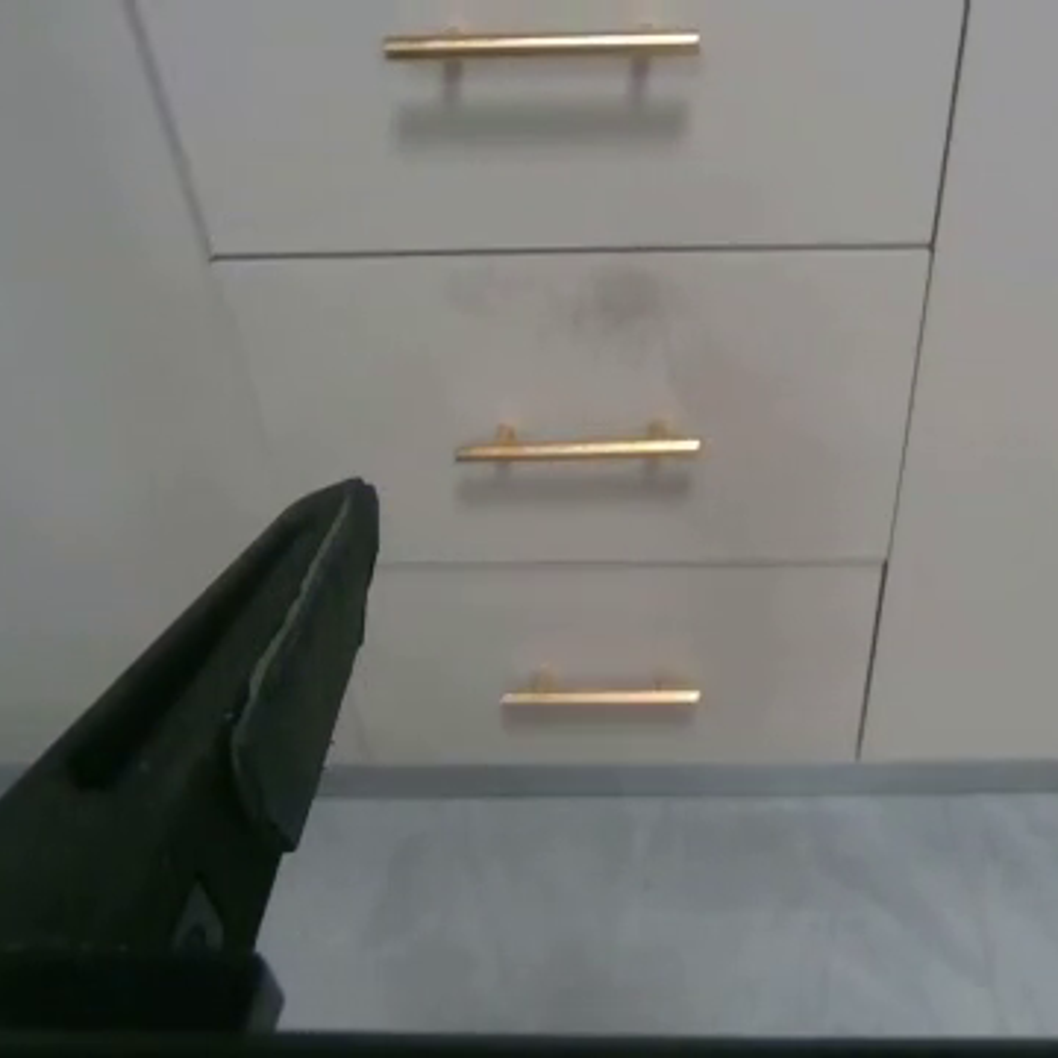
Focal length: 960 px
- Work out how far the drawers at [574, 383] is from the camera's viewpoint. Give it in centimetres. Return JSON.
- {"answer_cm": 60}
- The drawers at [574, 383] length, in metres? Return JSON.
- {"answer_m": 0.41}
